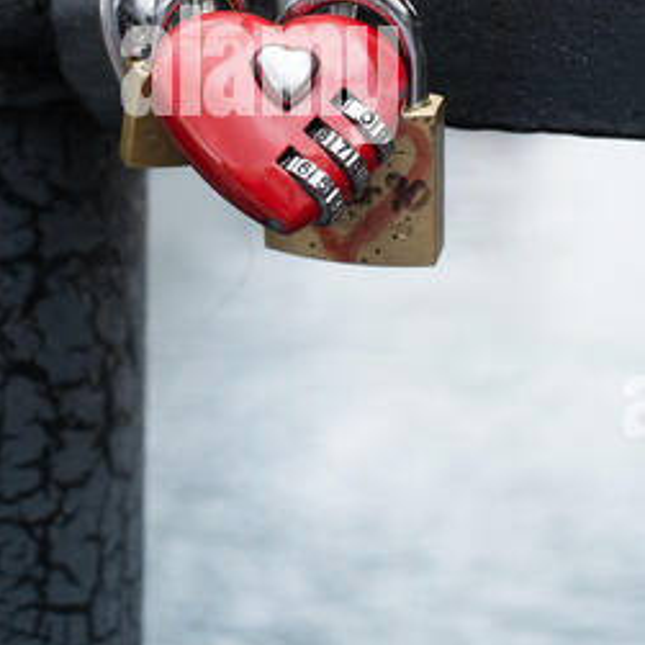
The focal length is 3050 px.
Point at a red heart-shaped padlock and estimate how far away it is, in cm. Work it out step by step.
Location: (281, 109)
Edges: (152, 78), (394, 134)
Apparent span = sqrt((394 - 152)^2 + (134 - 78)^2) = 248 px
Actual span: about 4.2 cm
Distance from the camera = focal length * actual span / apparent span = 3050 * 4.2 / 248 = 51.7 cm
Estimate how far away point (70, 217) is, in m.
0.599
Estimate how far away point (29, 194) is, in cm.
59.5
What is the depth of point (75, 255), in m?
0.600
